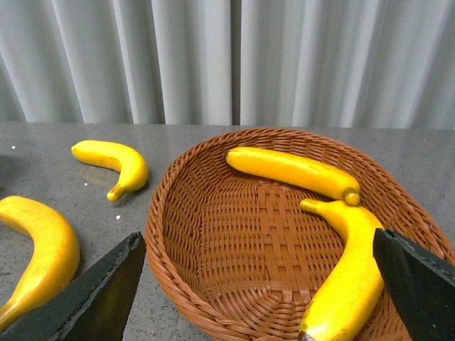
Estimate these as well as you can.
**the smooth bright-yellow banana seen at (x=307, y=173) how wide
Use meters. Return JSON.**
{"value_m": 0.038}

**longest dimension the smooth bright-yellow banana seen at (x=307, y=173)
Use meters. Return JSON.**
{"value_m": 0.178}

